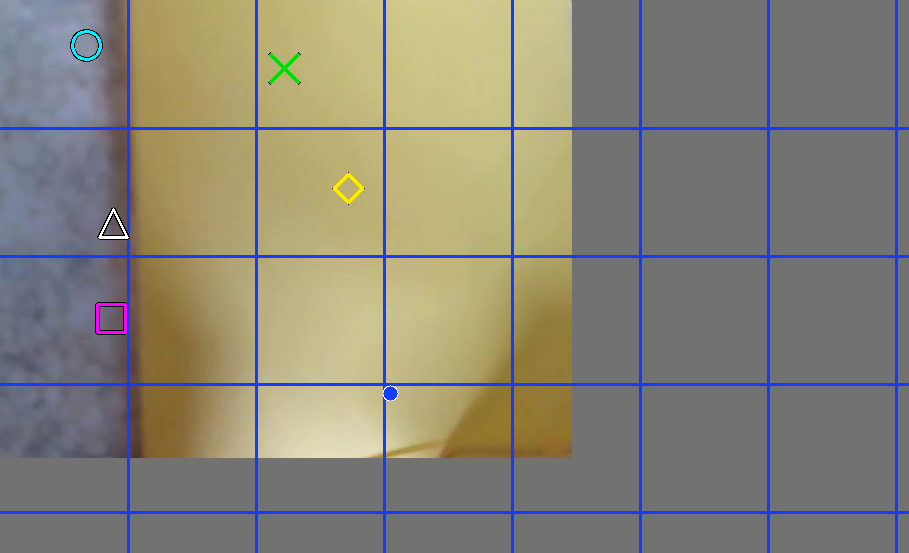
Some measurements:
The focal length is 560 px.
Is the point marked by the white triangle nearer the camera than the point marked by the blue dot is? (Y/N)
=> Y
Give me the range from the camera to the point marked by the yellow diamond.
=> ~0.09 m
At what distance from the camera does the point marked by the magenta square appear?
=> ~0.07 m
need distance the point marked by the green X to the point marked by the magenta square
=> ~0.04 m
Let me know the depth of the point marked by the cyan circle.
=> ~0.06 m
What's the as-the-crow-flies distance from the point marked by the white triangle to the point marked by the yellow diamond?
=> ~0.04 m
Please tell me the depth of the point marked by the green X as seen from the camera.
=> ~0.08 m
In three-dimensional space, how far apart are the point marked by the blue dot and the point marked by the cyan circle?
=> ~0.08 m
